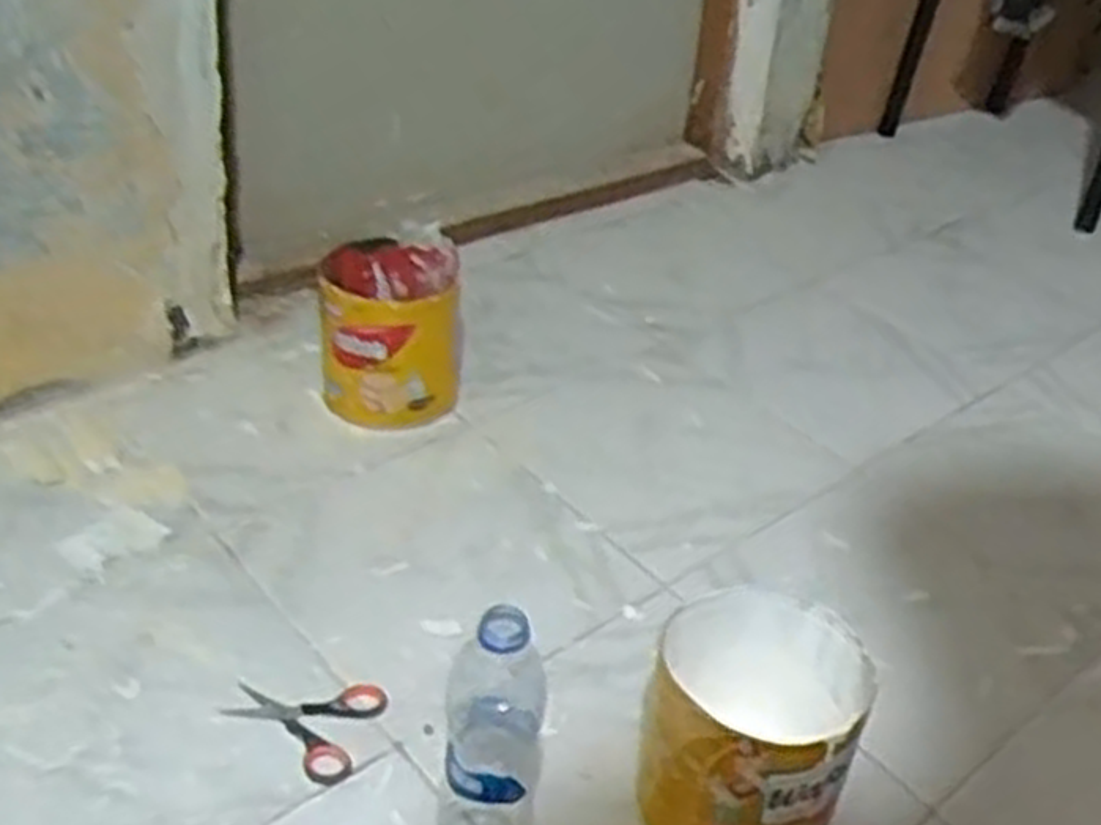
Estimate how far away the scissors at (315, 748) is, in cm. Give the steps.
Opposite edges: (219, 712), (385, 712)
Actual size across the line of sight: about 13.2 cm
Size in pixels = 385 - 219 = 166 px
Focal length: about 1220 px
Distance = focal length * actual size / size in pixels = 1220 * 13.2 / 166 = 97.0 cm
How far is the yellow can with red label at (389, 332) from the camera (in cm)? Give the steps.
Opposite edges: (389, 237), (389, 430)
Actual size across the line of sight: about 20.9 cm
Size in pixels = 430 - 237 = 193 px
Distance = focal length * actual size / size in pixels = 1220 * 20.9 / 193 = 132.1 cm
